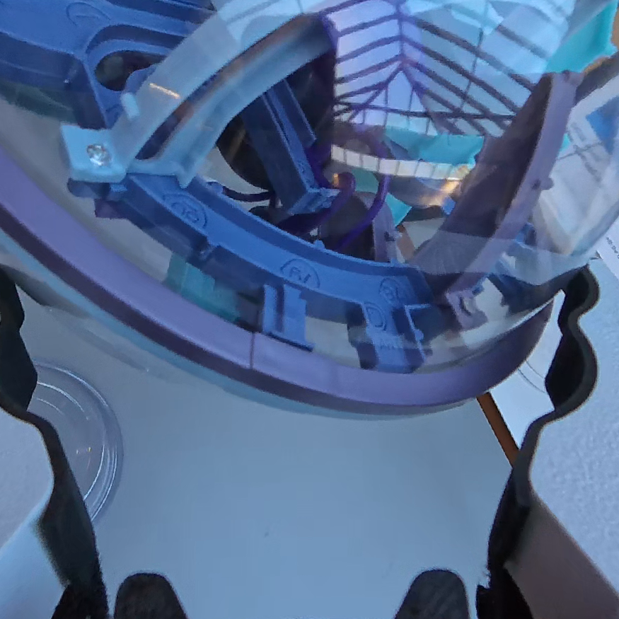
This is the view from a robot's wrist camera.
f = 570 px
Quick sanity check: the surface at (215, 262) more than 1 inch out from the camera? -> Yes
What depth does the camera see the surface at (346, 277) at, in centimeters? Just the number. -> 8.8
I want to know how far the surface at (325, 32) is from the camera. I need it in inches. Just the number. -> 3.2
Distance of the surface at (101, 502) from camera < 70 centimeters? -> Yes
